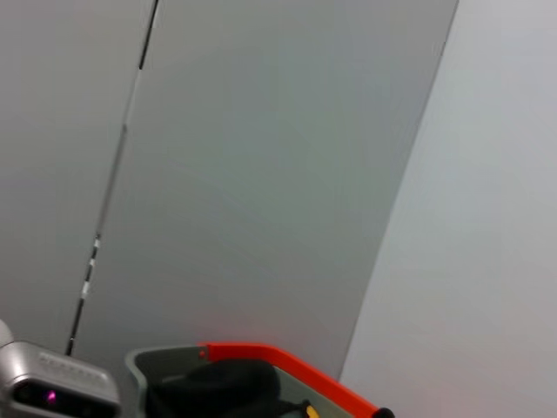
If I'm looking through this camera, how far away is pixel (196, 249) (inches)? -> The depth is 27.2 in.
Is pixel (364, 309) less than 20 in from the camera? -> Nope
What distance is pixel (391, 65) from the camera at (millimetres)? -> I'd say 733 mm.
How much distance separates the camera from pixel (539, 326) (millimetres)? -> 556 mm or so.
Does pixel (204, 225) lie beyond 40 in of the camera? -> Nope
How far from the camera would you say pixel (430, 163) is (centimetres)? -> Its depth is about 73.7 cm.
